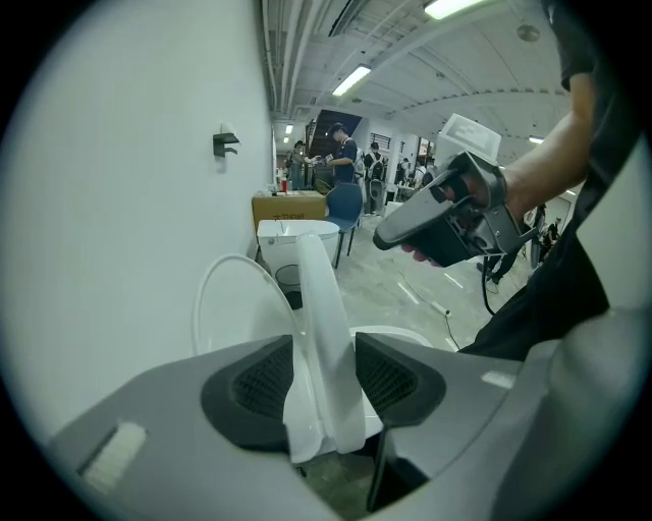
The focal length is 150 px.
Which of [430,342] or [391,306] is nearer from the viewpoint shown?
[430,342]

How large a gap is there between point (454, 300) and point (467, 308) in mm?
150

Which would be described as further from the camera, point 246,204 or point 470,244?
point 246,204

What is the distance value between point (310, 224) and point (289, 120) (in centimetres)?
427.6

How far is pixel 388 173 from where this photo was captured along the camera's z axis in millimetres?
3937

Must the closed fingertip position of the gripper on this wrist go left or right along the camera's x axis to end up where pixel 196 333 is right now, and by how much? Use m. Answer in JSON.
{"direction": "left", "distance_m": 0.128}

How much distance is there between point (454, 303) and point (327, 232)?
1404mm

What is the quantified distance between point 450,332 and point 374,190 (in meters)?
3.50

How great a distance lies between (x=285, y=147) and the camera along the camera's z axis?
13.050 feet

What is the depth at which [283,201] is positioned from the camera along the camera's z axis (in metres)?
1.54

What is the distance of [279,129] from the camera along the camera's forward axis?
3572mm

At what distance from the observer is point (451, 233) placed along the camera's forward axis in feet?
0.50

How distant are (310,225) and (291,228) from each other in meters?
0.17

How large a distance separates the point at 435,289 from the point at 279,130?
526.8 cm

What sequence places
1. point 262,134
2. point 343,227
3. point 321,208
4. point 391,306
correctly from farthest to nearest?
point 262,134 → point 321,208 → point 343,227 → point 391,306

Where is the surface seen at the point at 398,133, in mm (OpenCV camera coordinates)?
(2079, -3649, 3437)

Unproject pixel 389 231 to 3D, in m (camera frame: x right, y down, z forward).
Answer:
(0.063, -0.029, 0.146)

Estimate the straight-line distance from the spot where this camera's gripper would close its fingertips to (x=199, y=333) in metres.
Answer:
0.13

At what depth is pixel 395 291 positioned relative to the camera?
4.421 feet

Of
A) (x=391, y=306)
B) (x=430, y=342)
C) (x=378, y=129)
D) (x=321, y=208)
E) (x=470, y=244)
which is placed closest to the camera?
(x=470, y=244)

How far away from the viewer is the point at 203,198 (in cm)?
49.6

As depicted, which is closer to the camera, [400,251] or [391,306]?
[391,306]

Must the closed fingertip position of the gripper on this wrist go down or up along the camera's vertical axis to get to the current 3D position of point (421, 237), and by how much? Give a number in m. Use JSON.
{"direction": "up", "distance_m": 0.081}

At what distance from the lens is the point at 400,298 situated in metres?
1.27

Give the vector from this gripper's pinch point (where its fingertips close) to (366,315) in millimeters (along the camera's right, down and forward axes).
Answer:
(292, 364, 992)

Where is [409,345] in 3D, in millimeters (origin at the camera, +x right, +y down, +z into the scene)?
(44, 45, 71)

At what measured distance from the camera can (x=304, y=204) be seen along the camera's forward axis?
5.276 ft
